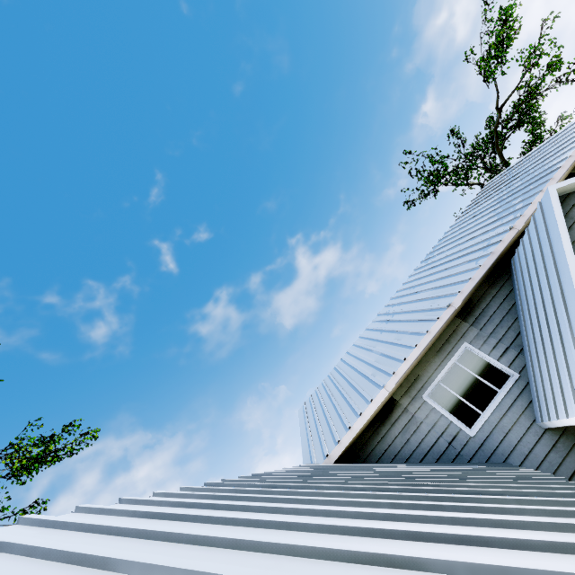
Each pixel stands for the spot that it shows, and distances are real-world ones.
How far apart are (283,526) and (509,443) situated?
7.50 meters

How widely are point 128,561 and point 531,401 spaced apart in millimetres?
8922

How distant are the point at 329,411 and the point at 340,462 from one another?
2.16 m

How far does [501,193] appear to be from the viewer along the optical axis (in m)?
11.8

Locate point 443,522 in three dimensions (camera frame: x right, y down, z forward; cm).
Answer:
(110, 166, 203)

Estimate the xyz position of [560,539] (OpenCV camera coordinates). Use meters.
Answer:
(1.44, 1.33, 1.52)

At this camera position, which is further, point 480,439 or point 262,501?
point 480,439

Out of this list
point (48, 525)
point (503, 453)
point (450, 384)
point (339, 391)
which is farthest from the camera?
point (339, 391)

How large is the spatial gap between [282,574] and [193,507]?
2.02 meters

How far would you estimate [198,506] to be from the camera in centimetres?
274

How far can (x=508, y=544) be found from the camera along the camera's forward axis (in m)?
1.55

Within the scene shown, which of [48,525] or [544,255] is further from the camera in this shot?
[544,255]

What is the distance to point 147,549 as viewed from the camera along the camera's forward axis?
1.67 m

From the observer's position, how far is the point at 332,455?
7664 millimetres

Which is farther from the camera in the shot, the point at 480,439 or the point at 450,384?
the point at 450,384

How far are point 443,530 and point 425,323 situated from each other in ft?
25.1

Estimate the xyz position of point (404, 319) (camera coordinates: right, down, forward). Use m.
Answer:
(4.22, 1.15, 10.36)

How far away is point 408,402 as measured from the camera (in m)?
8.02

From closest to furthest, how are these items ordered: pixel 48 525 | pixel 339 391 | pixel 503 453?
pixel 48 525, pixel 503 453, pixel 339 391

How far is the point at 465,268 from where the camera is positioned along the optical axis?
29.5ft

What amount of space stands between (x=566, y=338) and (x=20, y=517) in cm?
792

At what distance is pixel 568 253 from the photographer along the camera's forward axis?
17.1 feet

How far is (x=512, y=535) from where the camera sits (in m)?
1.59
